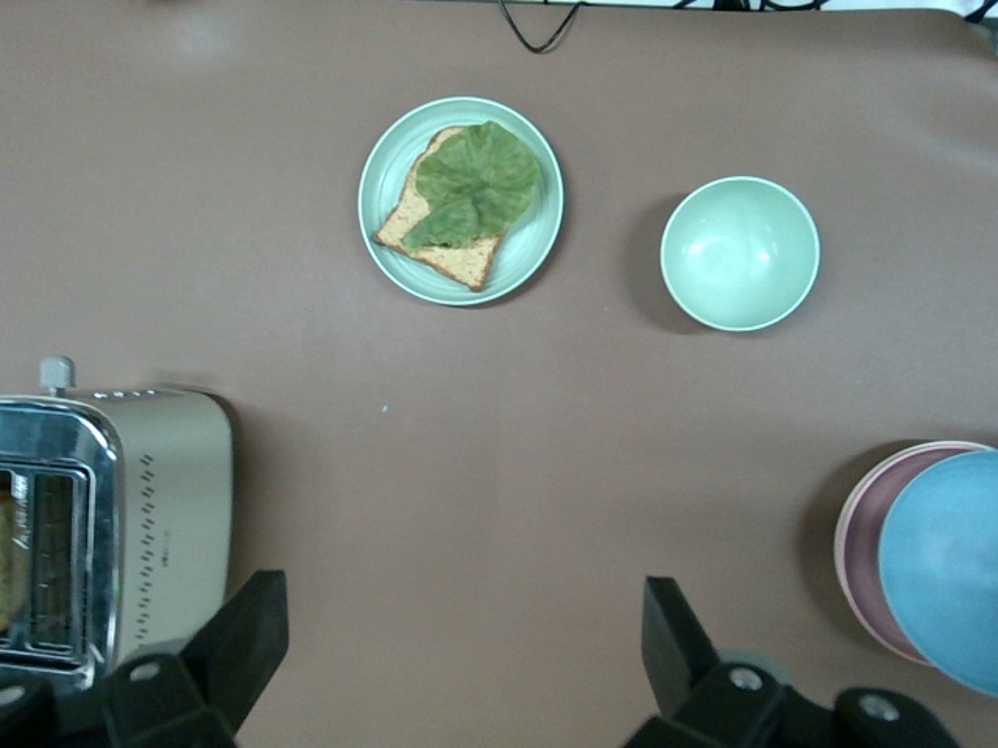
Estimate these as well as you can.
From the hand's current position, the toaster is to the left.
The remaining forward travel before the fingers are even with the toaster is 11.6 inches.
